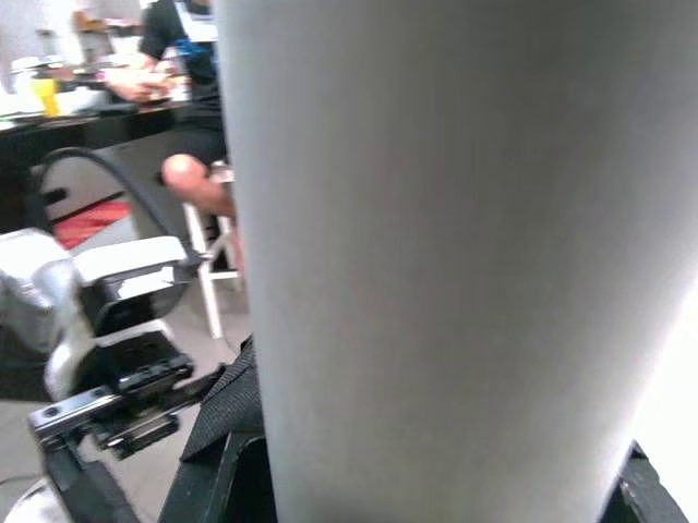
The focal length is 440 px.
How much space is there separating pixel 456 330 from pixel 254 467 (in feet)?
0.127

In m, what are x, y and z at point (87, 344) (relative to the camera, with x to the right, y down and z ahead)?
(-0.138, 0.046, 0.230)

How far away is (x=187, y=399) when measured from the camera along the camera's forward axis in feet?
0.761

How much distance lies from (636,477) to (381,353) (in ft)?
0.148

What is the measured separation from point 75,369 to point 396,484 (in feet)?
0.778

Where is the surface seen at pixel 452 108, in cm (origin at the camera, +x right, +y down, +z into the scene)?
(0.9, -1.2, 3.6)

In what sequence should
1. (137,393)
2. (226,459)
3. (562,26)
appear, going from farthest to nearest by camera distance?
1. (137,393)
2. (226,459)
3. (562,26)

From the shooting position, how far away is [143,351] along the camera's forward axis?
22.9 cm

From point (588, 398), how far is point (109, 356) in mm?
230

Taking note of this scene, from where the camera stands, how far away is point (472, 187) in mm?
38

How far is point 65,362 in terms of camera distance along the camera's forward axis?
23.4 centimetres

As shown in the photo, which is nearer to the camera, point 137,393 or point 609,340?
point 609,340

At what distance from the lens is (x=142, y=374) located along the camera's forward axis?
0.219m

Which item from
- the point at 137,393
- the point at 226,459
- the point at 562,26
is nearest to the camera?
the point at 562,26

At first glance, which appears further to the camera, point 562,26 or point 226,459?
point 226,459

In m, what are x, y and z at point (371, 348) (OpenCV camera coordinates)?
(0.002, 0.010, 0.048)

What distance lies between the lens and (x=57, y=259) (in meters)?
0.287

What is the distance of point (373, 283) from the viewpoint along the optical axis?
0.146 ft

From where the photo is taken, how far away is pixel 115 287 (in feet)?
0.661

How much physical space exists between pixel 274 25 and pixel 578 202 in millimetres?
32

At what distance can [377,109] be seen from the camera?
38 mm

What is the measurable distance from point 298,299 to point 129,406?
8.49 inches

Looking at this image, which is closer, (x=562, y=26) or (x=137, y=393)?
(x=562, y=26)
